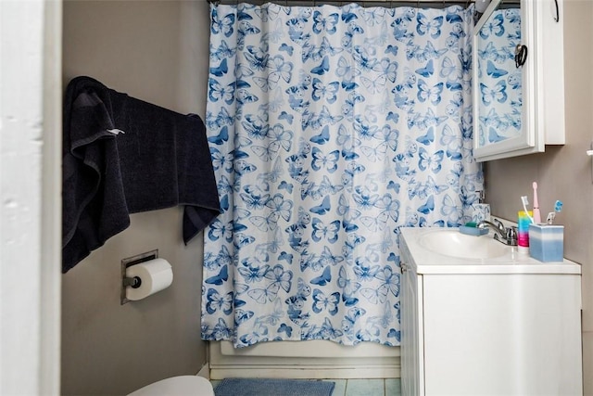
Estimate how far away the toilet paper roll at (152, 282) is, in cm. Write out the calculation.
Edges: (125, 287), (173, 273)
Real span across the line of sight ≈ 18.8 cm
Apparent span = √((173 - 125)² + (287 - 273)²) = 50 px
Focal length ≈ 340 px
Distance from the camera = focal length × real span / apparent span = 340 × 18.8 / 50 = 127.8 cm
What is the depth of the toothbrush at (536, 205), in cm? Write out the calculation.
Edges: (533, 181), (537, 223)
Real span across the line of sight ≈ 14.6 cm
Apparent span = √((537 - 533)² + (223 - 181)²) = 42 px
Distance from the camera = focal length × real span / apparent span = 340 × 14.6 / 42 = 118.2 cm
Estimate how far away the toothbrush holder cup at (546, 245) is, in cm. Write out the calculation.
Edges: (546, 224), (546, 262)
Real span across the line of sight ≈ 11.8 cm
Apparent span = 262 - 224 = 38 px
Distance from the camera = focal length × real span / apparent span = 340 × 11.8 / 38 = 105.6 cm
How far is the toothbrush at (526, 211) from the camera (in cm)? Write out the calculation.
Edges: (523, 195), (531, 223)
Real span across the line of sight ≈ 10.5 cm
Apparent span = √((531 - 523)² + (223 - 195)²) = 29 px
Distance from the camera = focal length × real span / apparent span = 340 × 10.5 / 29 = 123.1 cm
